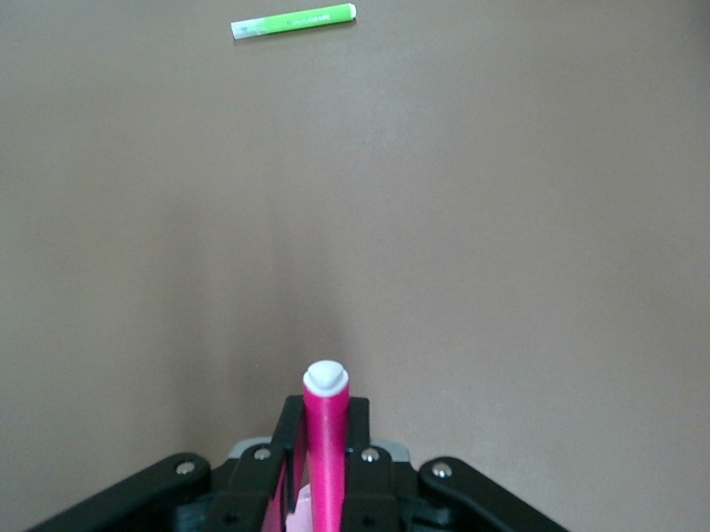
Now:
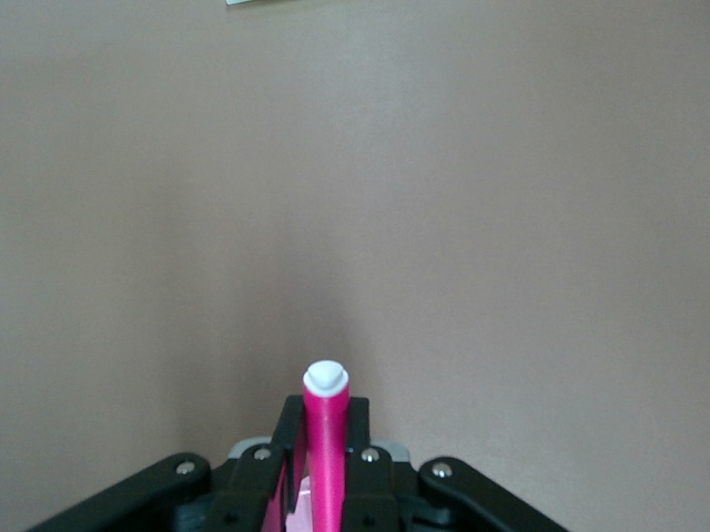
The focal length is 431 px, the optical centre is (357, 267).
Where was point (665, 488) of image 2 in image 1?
[631, 489]
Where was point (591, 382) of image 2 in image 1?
[567, 395]
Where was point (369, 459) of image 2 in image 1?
on the gripper
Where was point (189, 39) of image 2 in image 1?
[199, 72]
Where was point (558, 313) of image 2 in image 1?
[538, 331]
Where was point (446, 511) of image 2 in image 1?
on the gripper
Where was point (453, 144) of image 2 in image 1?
[444, 174]
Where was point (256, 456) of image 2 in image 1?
on the gripper
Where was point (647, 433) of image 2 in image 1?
[616, 441]
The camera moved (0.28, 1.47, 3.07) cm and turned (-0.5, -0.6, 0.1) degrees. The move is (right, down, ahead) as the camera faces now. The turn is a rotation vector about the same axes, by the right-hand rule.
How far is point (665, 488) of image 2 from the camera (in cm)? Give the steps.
Match in image 1: (631, 489)
Lens distortion: small
With the camera's turn undone = (631, 489) rotated by (0.5, 0.6, -0.1) degrees = (637, 485)
Shift in x = 637 - 665 = -28 px
Pixels from centre = 637 - 357 = 280 px
Depth = (focal length * move right - pixels from centre * move ahead) / shift = (431 * 0.28 - 280 * 3.07) / (-28) = (120.68 - 859.6) / (-28) = -738.92 / (-28) = 26.4 cm
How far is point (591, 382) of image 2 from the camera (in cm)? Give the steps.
Match in image 1: (567, 395)
Lens distortion: small
With the camera's turn undone = (567, 395) rotated by (0.5, 0.6, -0.1) degrees = (572, 391)
Shift in x = 572 - 591 = -19 px
Pixels from centre = 572 - 357 = 215 px
Depth = (focal length * move right - pixels from centre * move ahead) / shift = (431 * 0.28 - 215 * 3.07) / (-19) = (120.68 - 660.05) / (-19) = -539.37 / (-19) = 28.4 cm
